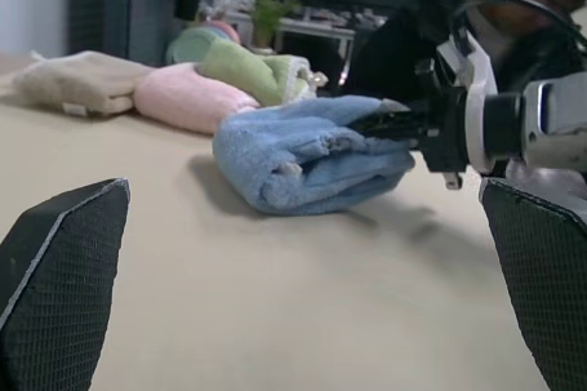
Would a ruler show the light blue terry towel seen at [293, 159] as wider than 3 inches?
=> Yep.
